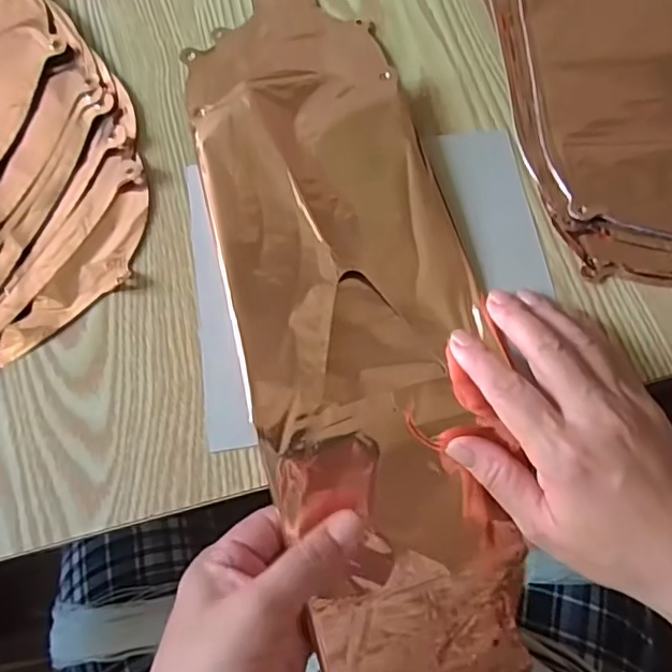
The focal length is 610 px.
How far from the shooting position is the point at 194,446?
1.004 feet

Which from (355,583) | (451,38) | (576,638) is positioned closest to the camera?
(355,583)

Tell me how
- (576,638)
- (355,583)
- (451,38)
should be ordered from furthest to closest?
(576,638), (451,38), (355,583)

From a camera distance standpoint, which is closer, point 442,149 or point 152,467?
point 152,467

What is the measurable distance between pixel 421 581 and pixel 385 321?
0.13 metres

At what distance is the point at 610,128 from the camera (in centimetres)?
35.7

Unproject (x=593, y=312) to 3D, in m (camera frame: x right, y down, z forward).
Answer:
(0.141, -0.013, 0.329)

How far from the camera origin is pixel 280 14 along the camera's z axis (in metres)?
0.39

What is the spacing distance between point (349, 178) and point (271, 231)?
0.06m

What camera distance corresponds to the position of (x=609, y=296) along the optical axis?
0.33 m

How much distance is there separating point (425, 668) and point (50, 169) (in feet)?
1.10

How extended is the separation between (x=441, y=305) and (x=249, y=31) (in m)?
0.22

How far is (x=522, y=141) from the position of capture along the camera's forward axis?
360mm

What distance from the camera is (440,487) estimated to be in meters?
0.31

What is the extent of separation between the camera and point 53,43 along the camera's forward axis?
36.7cm

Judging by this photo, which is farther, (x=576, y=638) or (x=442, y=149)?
(x=576, y=638)

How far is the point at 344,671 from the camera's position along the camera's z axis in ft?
0.98

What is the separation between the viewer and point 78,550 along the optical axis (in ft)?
1.62

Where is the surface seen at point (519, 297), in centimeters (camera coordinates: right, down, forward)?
(9.8, -2.0, 32.1)

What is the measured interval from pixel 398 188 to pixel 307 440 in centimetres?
14.8

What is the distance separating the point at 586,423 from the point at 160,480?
7.84 inches

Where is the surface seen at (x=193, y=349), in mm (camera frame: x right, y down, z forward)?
(-74, 7, 322)
